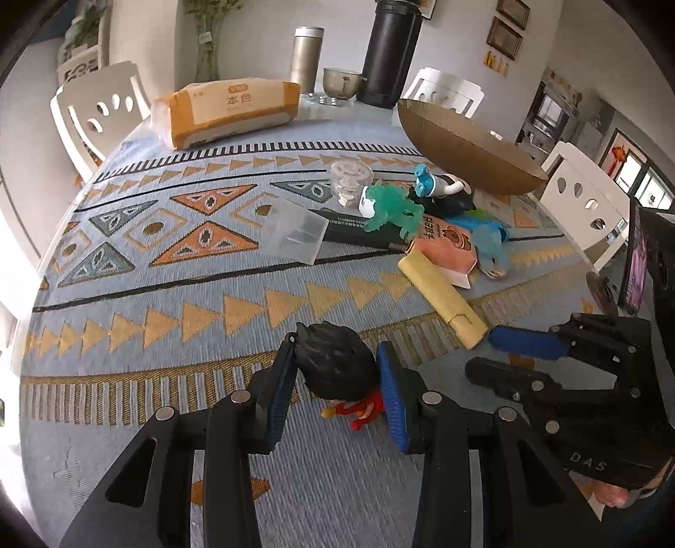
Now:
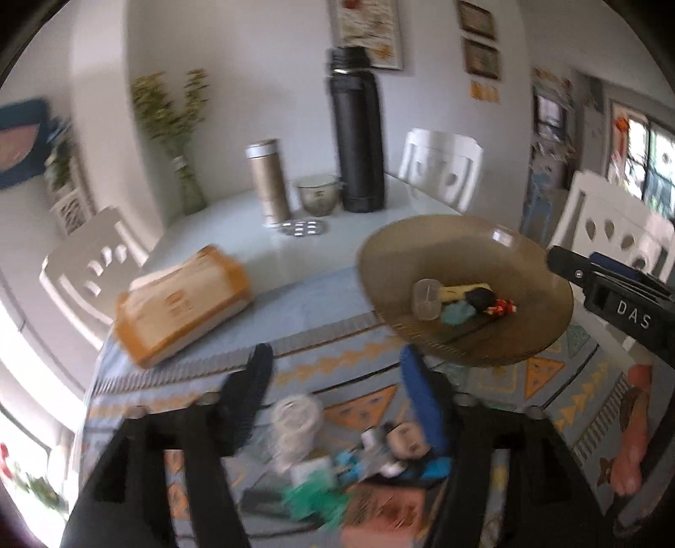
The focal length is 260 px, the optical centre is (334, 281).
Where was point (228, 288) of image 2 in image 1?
[282, 98]
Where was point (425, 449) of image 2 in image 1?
[469, 191]
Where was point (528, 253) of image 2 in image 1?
[514, 153]
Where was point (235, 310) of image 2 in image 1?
[279, 119]
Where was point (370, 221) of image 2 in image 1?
[382, 111]
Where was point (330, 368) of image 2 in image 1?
[369, 162]
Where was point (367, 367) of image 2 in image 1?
[398, 168]
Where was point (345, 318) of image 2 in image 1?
[374, 144]
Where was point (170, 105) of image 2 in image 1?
out of view
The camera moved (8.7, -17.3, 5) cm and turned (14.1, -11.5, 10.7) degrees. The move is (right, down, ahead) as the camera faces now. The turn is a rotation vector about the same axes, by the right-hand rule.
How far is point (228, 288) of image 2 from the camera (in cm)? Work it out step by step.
In image 1: (282, 98)
Lens distortion: too large to triangulate
Estimated depth ≈ 30.8 cm
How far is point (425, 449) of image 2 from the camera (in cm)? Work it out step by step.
In image 1: (469, 191)
Lens distortion: too large to triangulate
Estimated depth ≈ 14.3 cm
